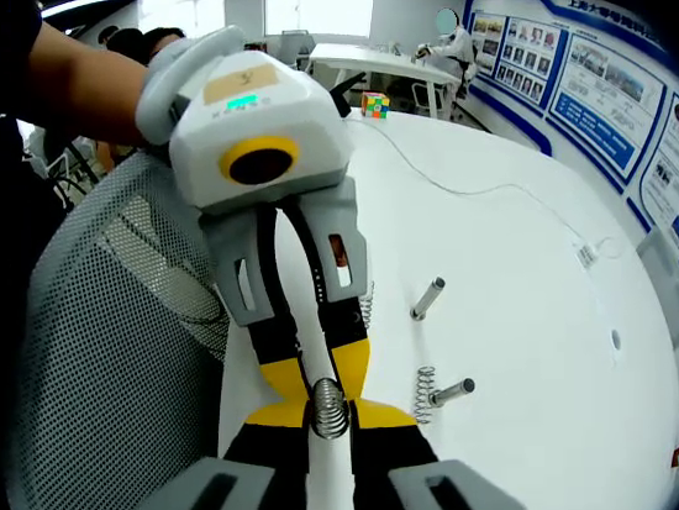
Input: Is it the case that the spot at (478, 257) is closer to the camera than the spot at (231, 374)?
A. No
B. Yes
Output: A
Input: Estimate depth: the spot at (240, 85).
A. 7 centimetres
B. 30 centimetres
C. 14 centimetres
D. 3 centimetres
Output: A
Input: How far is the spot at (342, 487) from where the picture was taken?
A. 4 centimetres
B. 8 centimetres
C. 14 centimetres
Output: C
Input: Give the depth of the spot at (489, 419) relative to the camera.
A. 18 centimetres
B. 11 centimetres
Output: A
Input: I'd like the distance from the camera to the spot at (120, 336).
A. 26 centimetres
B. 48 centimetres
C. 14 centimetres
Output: C
